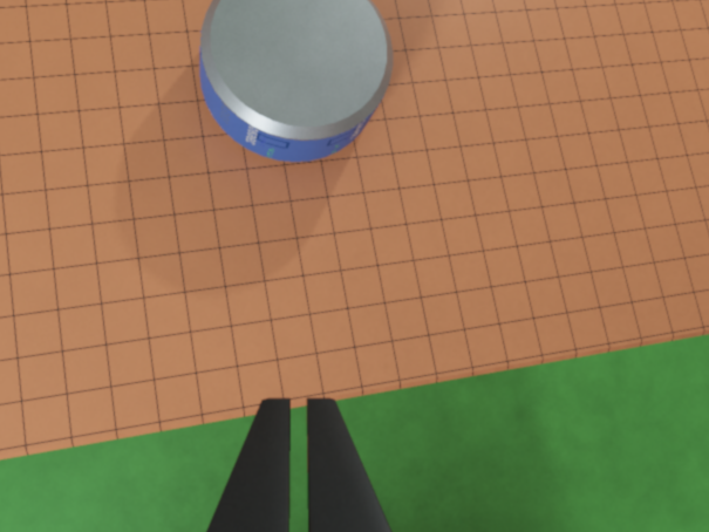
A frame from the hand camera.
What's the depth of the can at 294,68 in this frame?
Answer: 28.1 centimetres
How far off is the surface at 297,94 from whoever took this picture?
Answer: 27.9 centimetres
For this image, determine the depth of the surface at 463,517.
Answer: 111.8 centimetres
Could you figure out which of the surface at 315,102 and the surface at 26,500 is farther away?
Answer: the surface at 26,500
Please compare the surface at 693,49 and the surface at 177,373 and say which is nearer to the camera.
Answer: the surface at 177,373
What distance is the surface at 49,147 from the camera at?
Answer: 28.4 centimetres
